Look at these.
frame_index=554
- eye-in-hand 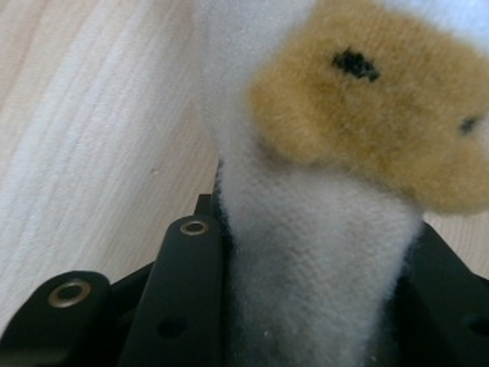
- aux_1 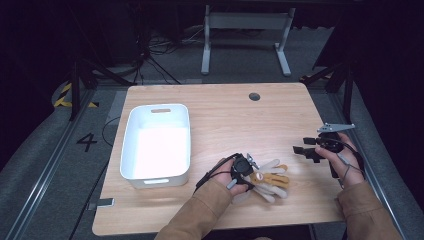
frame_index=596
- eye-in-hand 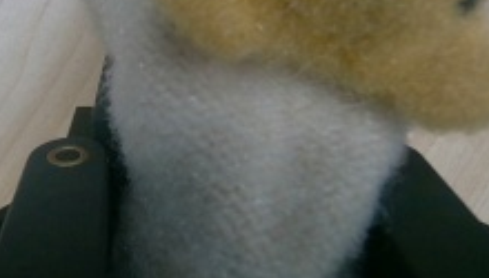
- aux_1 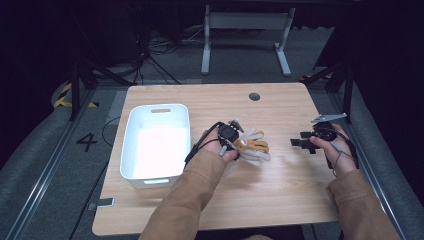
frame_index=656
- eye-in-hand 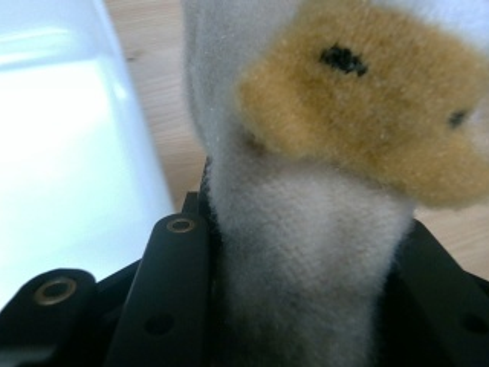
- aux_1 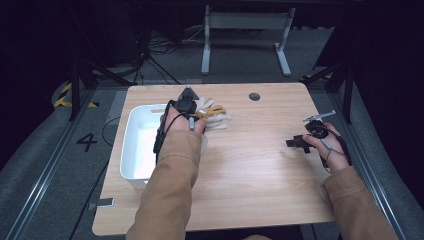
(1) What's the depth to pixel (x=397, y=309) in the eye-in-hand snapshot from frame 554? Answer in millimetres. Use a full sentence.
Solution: The photo places pixel (x=397, y=309) in the eye-in-hand snapshot from frame 554 at a depth of 66 millimeters.
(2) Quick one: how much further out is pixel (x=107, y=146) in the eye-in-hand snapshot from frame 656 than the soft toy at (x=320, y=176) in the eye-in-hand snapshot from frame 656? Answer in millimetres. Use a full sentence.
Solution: The range offset of pixel (x=107, y=146) in the eye-in-hand snapshot from frame 656 beyond the soft toy at (x=320, y=176) in the eye-in-hand snapshot from frame 656 is 191 millimeters.
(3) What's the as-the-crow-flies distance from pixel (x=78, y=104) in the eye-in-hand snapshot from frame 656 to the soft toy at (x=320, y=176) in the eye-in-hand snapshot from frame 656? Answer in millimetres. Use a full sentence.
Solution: The estimated distance from the soft toy at (x=320, y=176) in the eye-in-hand snapshot from frame 656 to pixel (x=78, y=104) in the eye-in-hand snapshot from frame 656 is 241 millimeters.
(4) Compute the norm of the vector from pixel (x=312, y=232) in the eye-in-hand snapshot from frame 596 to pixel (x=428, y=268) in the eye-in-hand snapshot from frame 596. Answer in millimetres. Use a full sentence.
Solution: A straight line from pixel (x=312, y=232) in the eye-in-hand snapshot from frame 596 to pixel (x=428, y=268) in the eye-in-hand snapshot from frame 596 would be 13 millimeters long.
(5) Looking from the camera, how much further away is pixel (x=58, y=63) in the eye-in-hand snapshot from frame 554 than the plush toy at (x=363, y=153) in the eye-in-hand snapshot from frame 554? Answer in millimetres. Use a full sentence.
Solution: Depth-wise, pixel (x=58, y=63) in the eye-in-hand snapshot from frame 554 exceeds the plush toy at (x=363, y=153) in the eye-in-hand snapshot from frame 554 by 70 millimeters.
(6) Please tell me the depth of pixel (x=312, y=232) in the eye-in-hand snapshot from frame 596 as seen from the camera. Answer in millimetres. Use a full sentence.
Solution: From where the picture was taken, pixel (x=312, y=232) in the eye-in-hand snapshot from frame 596 is about 65 millimeters away.
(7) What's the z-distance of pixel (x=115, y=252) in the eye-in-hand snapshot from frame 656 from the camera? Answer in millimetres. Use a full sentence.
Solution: Pixel (x=115, y=252) in the eye-in-hand snapshot from frame 656 appears at a camera distance of 244 millimeters.
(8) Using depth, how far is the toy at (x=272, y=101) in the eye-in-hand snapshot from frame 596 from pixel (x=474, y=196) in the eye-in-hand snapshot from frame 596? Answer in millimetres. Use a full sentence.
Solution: Pixel (x=474, y=196) in the eye-in-hand snapshot from frame 596 lies at a distance from the toy at (x=272, y=101) in the eye-in-hand snapshot from frame 596 of about 199 millimeters.
